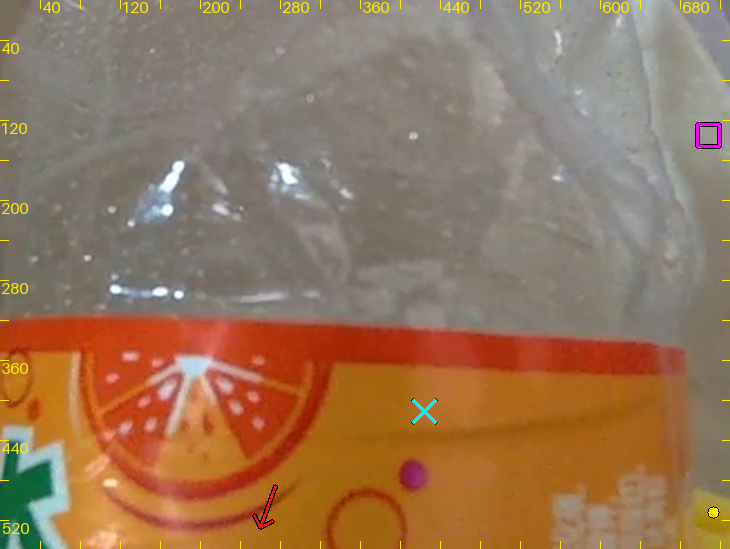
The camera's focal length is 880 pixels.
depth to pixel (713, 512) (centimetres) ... 8.4
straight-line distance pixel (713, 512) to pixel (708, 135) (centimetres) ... 8.1
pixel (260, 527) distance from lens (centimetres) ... 4.7
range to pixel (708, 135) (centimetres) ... 14.6
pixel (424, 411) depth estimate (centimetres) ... 4.9
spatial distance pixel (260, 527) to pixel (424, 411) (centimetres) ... 1.1
